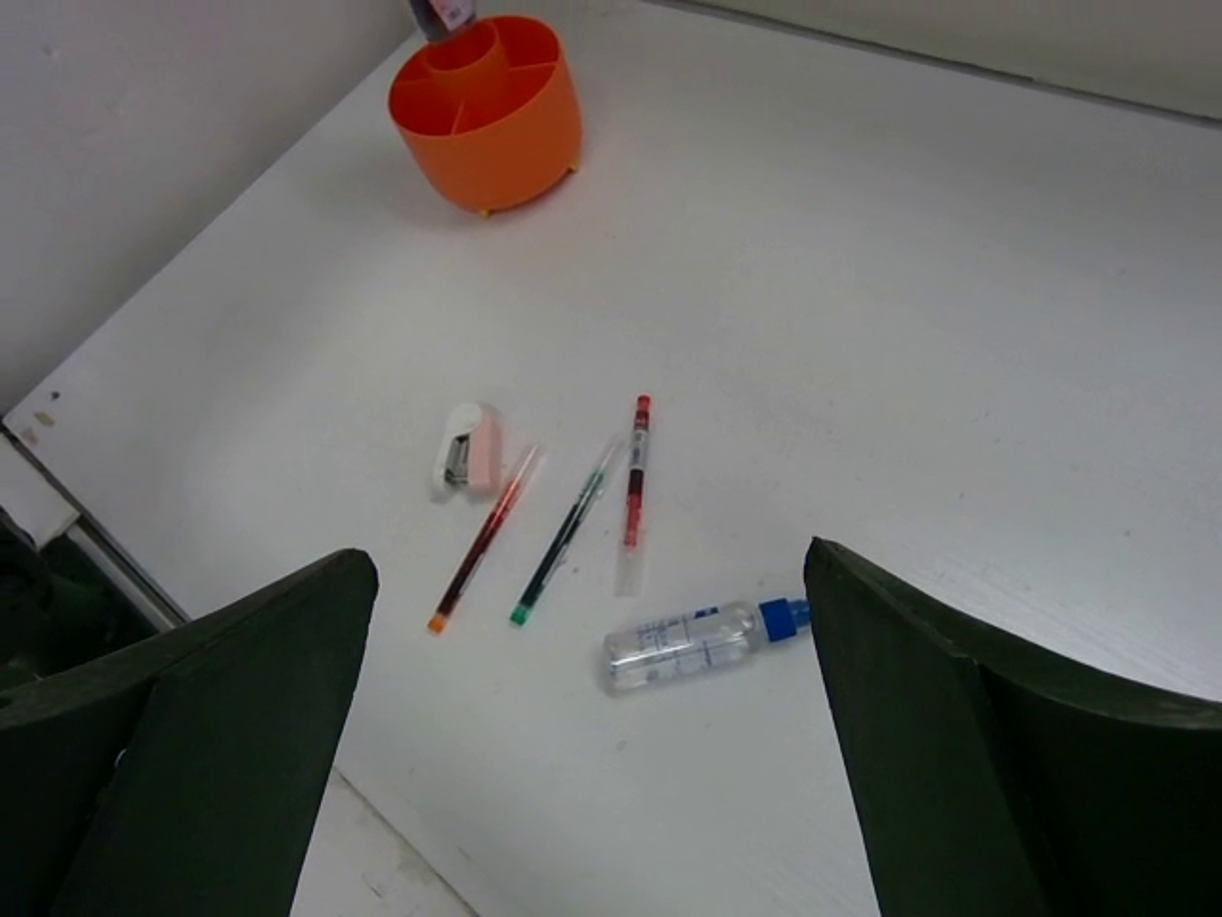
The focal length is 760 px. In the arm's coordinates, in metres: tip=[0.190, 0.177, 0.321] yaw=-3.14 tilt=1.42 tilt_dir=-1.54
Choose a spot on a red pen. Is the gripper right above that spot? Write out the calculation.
Red pen: pixel (631, 577)
Going straight down, the gripper lands at: (734, 784)
Error right in the picture ≈ -0.052 m
Error up in the picture ≈ 0.121 m
Picture right, in the arm's axes = (cos(yaw), sin(yaw)) = (cos(-3.14), sin(-3.14)) = (-1.000, -0.002)
Picture up, in the arm's axes = (-sin(yaw), cos(yaw)) = (0.002, -1.000)
Move = error right * picture right + error up * picture up = -0.052 * (-1.000, -0.002) + 0.121 * (0.002, -1.000) = (0.052, -0.121) m
New position = tip + move = (0.190, 0.177) + (0.052, -0.121) = (0.242, 0.056) m
Length of the move = sqrt(0.052^2 + (-0.121)^2) = 0.132 m
Lined up (within 0.02 m)? 0.132 >= 0.02, so no
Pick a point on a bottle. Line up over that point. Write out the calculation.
Bottle: pixel (711, 639)
Going straight down, the gripper lands at: (734, 784)
Error right in the picture ≈ -0.003 m
Error up in the picture ≈ 0.070 m
Picture right, in the arm's axes = (cos(yaw), sin(yaw)) = (cos(-3.14), sin(-3.14)) = (-1.000, -0.002)
Picture up, in the arm's axes = (-sin(yaw), cos(yaw)) = (0.002, -1.000)
Move = error right * picture right + error up * picture up = -0.003 * (-1.000, -0.002) + 0.070 * (0.002, -1.000) = (0.003, -0.070) m
New position = tip + move = (0.190, 0.177) + (0.003, -0.070) = (0.193, 0.107) m
Length of the move = sqrt(0.003^2 + (-0.070)^2) = 0.070 m
Lined up before moving (within 0.02 m)? 0.070 >= 0.02, so no
